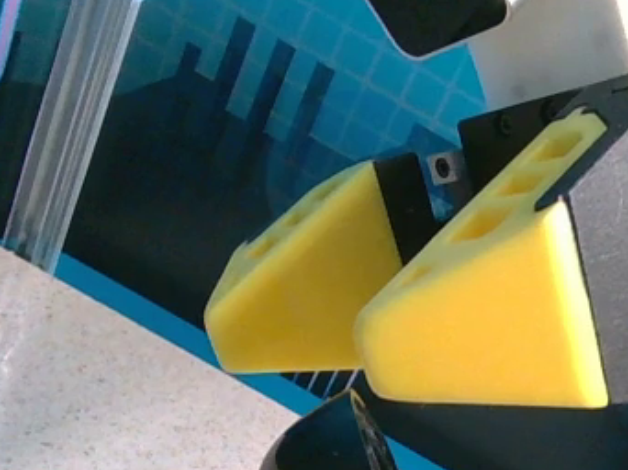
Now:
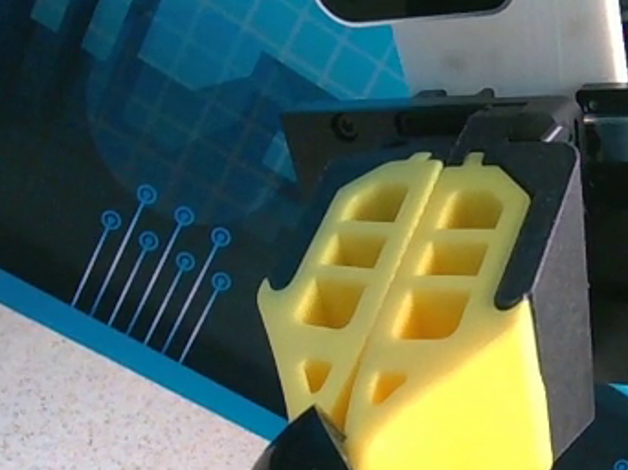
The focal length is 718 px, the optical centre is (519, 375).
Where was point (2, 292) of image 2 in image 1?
[193, 345]
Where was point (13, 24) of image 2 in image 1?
[212, 117]
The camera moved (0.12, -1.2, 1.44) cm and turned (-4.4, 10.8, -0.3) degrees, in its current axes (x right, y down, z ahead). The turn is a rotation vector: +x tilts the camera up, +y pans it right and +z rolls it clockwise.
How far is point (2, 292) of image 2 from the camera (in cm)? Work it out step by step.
Match in image 1: (193, 345)
Lens distortion: too large to triangulate
Estimated depth ≈ 63.6 cm
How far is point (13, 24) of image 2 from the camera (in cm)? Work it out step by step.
Match in image 1: (212, 117)
Lens distortion: too large to triangulate
Estimated depth ≈ 59.4 cm
